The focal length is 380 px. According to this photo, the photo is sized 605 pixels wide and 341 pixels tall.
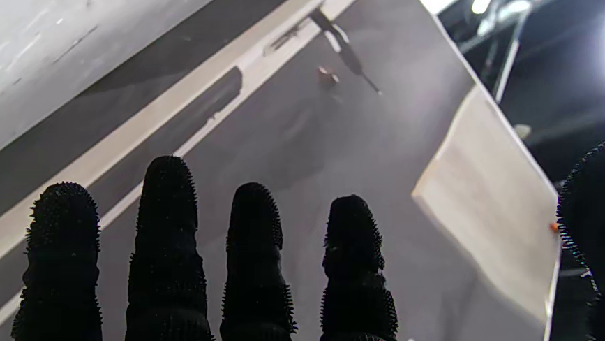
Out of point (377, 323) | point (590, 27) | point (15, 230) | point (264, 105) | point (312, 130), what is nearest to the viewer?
point (377, 323)

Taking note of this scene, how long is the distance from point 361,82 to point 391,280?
455 mm

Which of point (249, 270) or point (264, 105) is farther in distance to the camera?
point (264, 105)

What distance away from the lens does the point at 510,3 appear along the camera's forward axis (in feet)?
13.23

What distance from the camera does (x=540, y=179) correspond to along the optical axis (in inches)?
52.89

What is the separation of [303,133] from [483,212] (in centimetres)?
60.4

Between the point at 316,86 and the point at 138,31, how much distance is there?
41.1cm

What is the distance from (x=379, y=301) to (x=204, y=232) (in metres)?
0.53

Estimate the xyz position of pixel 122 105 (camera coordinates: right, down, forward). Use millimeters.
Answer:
(-286, -103, 573)

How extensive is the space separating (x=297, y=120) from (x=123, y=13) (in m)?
0.42

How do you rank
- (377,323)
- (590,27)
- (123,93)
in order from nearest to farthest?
1. (377,323)
2. (123,93)
3. (590,27)

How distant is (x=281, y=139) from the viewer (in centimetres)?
75.3

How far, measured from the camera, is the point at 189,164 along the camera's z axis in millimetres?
622

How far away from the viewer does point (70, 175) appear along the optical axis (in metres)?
0.51

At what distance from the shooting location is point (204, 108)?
66.3 centimetres

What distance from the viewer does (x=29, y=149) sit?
477 mm

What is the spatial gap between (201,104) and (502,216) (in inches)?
35.92

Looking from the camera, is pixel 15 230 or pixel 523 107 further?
pixel 523 107

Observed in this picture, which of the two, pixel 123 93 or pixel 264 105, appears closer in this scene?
pixel 123 93

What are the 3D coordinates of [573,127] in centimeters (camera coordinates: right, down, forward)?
(254.2, -41.3, 393.3)

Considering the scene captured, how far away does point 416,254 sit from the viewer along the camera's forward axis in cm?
89.8

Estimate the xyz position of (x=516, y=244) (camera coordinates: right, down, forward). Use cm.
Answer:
(59.4, 20.8, 115.7)

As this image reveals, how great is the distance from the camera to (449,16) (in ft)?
14.36
